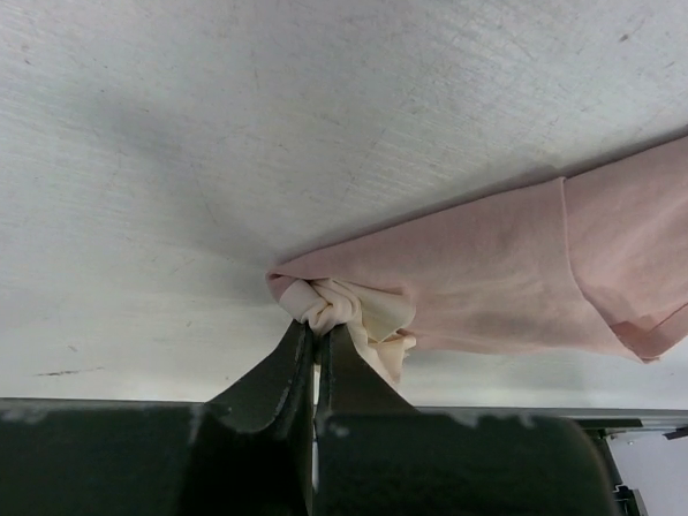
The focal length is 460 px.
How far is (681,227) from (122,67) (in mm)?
147

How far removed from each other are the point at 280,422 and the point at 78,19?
0.07m

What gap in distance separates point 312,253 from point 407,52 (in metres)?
0.07

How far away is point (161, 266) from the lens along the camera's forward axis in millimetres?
130

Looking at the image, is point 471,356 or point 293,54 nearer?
point 293,54

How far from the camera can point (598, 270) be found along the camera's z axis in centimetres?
13.8

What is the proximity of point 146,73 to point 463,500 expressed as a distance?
8.1 centimetres

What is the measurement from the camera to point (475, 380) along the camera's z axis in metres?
0.29

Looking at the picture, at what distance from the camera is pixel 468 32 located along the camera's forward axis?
0.08m

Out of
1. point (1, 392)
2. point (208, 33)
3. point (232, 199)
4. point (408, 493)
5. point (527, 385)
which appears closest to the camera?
point (408, 493)

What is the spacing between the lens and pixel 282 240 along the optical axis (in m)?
0.13

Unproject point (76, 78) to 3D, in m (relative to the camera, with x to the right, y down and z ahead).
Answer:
(-0.046, -0.031, 0.078)

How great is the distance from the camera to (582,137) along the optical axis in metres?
0.11

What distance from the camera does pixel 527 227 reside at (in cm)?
12.5

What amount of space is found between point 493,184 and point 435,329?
0.07 metres

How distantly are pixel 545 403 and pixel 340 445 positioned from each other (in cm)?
41.2

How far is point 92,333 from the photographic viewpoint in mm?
160

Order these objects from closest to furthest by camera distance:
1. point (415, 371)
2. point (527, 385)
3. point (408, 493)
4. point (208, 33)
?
1. point (408, 493)
2. point (208, 33)
3. point (415, 371)
4. point (527, 385)

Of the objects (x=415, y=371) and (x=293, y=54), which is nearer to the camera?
(x=293, y=54)

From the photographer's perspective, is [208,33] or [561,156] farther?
[561,156]

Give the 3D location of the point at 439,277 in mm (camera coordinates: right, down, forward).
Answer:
(29, 6, 137)

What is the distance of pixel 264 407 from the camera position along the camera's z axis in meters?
0.07

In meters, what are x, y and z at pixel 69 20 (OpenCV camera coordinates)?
(-0.042, -0.037, 0.069)
